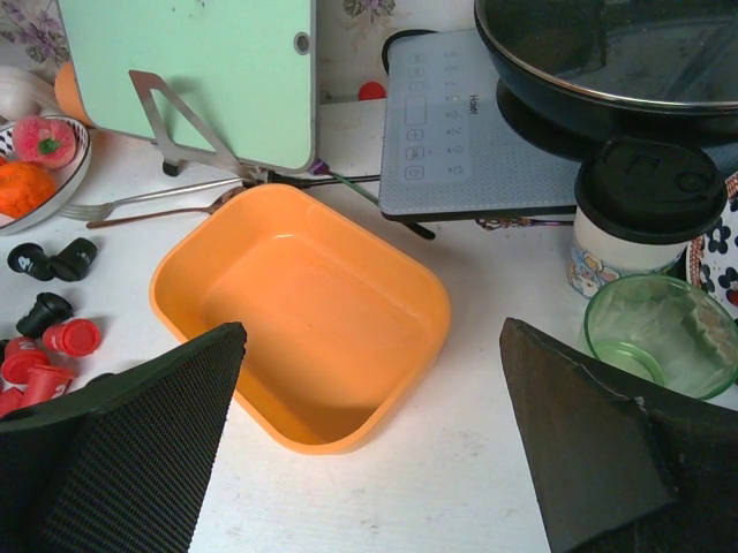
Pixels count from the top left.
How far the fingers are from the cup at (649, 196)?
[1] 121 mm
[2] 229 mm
2
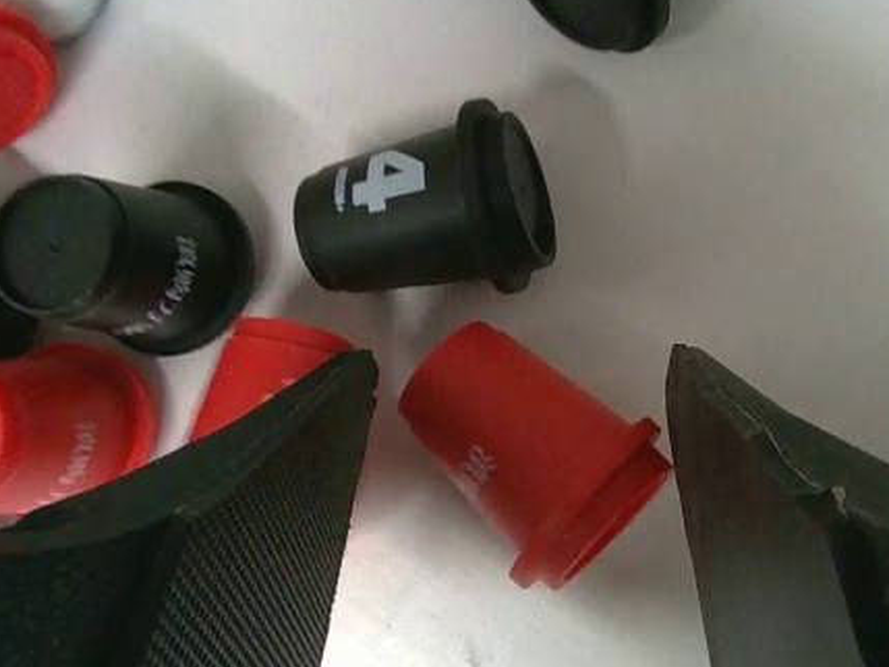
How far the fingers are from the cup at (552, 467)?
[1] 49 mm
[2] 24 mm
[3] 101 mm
2
